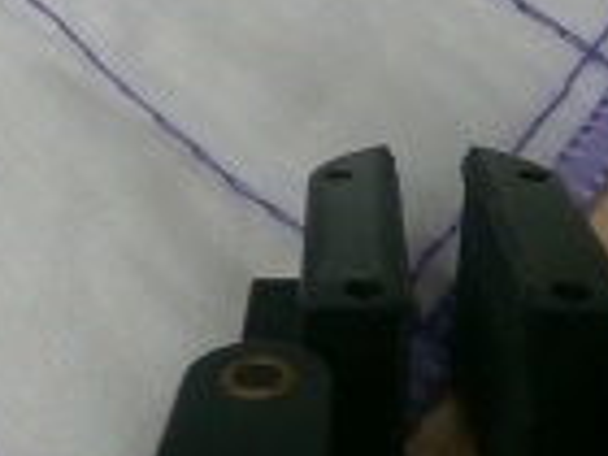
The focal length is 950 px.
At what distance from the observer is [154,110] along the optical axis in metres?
0.129

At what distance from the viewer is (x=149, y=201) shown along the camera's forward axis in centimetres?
12.3

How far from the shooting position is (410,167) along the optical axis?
12.2cm

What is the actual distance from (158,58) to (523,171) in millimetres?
61

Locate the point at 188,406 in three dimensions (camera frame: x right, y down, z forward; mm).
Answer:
(-8, 12, 67)

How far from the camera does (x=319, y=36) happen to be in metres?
0.133

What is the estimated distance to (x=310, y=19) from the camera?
0.440 feet

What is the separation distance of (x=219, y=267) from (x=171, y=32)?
0.124 feet

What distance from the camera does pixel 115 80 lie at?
13.2 centimetres

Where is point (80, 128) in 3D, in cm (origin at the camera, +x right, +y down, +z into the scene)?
(-3.0, -1.4, 12.9)

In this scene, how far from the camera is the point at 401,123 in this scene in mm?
125

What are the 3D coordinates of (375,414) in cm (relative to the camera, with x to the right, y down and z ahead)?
(0.6, 1.5, 7.6)

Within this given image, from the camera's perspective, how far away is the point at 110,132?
0.128 meters

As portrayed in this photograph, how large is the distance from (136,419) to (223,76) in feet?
0.159

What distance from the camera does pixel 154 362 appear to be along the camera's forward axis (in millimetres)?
113
